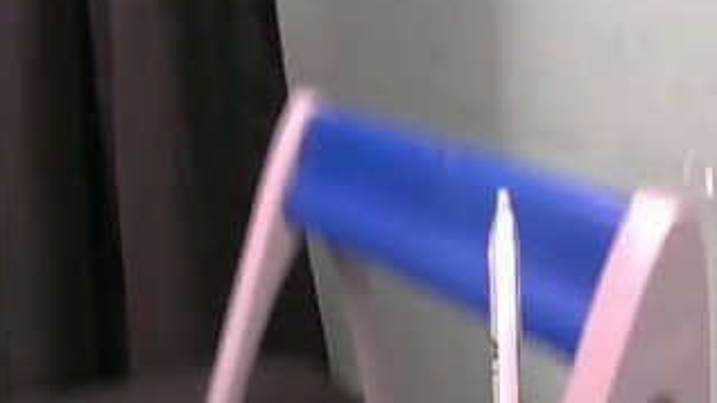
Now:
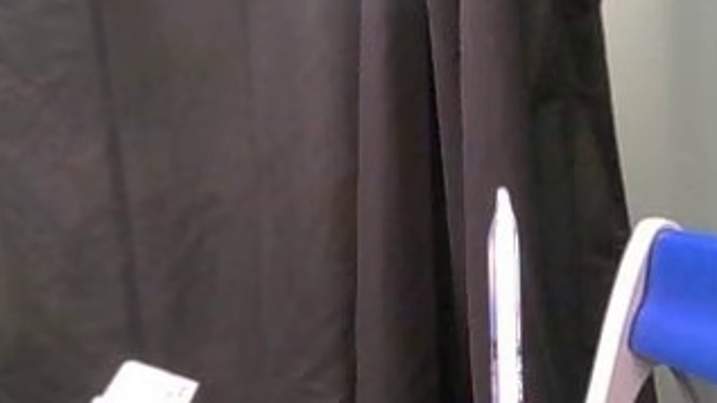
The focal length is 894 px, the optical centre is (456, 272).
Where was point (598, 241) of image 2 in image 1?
[254, 89]
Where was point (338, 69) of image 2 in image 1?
out of view
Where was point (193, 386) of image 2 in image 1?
out of view
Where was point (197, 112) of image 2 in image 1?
out of view
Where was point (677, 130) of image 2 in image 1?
out of view
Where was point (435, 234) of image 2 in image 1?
[82, 71]
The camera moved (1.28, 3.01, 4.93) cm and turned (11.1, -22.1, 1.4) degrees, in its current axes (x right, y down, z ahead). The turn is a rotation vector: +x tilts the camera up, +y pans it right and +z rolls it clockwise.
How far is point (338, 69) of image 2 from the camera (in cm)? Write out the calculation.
In image 1: out of view, so can't triangulate
Depth ≈ 109.7 cm
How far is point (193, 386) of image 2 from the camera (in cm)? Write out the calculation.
In image 1: out of view, so can't triangulate
Depth ≈ 27.1 cm
